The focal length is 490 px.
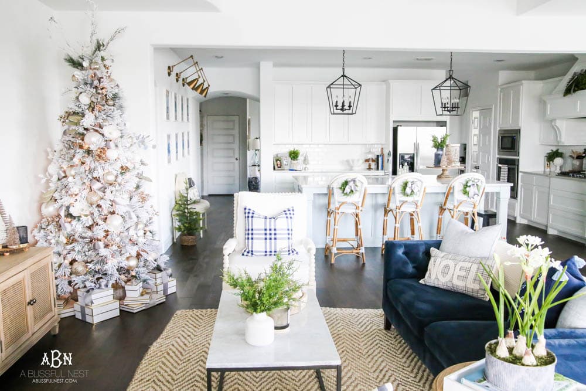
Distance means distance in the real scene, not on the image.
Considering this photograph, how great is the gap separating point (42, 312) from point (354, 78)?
22.5 feet

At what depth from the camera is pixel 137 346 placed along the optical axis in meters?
3.47

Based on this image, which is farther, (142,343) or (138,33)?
(138,33)

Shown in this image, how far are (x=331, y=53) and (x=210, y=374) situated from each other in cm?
576

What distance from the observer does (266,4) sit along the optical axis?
488cm

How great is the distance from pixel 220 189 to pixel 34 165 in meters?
8.08

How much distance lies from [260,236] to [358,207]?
6.25 feet

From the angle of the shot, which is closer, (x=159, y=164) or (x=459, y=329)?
(x=459, y=329)

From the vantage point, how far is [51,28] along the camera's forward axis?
4.63m

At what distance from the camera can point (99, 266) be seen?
13.4 ft

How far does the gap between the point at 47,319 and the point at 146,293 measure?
3.26 feet

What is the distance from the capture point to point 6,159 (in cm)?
380

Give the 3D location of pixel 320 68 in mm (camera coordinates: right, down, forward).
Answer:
(490, -2275, 8789)

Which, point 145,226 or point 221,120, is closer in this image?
point 145,226

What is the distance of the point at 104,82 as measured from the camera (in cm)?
400

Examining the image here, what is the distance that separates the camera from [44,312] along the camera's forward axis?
3430mm

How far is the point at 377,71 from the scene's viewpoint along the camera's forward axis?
8.87 metres

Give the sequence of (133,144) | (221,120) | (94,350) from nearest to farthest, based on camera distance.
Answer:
(94,350)
(133,144)
(221,120)

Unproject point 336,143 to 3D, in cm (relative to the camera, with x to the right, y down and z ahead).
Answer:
(78, -94, 881)

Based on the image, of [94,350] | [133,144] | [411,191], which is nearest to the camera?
[94,350]

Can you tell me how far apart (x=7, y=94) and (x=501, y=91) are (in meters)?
7.94

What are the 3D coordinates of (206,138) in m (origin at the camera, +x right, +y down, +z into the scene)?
(-2.17, -1.44, 12.27)

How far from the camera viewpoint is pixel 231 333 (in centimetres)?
264
